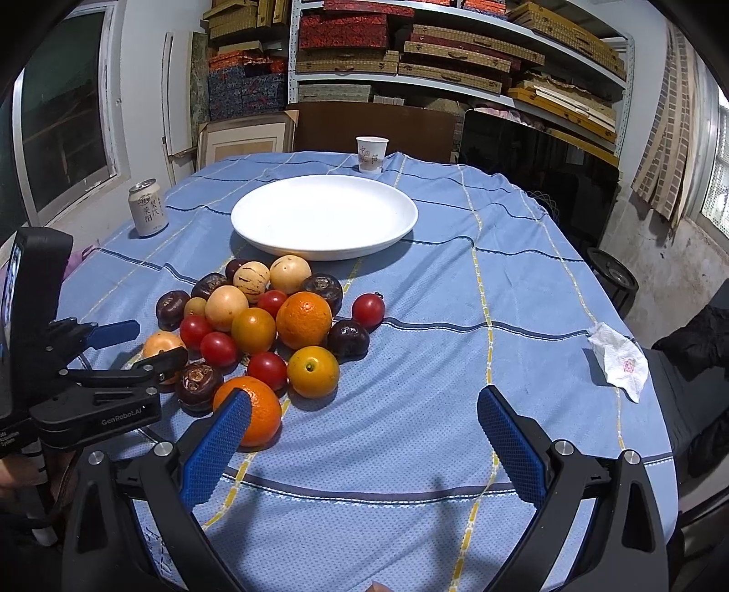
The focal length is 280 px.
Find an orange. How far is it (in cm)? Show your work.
Location: (305, 315)
Edges: (276, 325), (331, 313)
Apparent span = sqrt((331 - 276)^2 + (325 - 313)^2) = 56 px
True span ≈ 4.4 cm
Depth = focal length * true span / apparent span = 280 * 4.4 / 56 = 22.0 cm
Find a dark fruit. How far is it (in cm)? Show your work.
Location: (347, 340)
Edges: (326, 342), (369, 337)
Apparent span = sqrt((369 - 326)^2 + (342 - 337)^2) = 43 px
True span ≈ 3.3 cm
Depth = focal length * true span / apparent span = 280 * 3.3 / 43 = 21.5 cm
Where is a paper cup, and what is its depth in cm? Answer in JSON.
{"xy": [370, 146], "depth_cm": 54.3}
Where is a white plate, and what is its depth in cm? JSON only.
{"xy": [315, 216], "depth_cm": 39.1}
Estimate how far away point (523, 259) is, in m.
0.351
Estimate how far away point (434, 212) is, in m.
0.451
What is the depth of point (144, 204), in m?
0.322
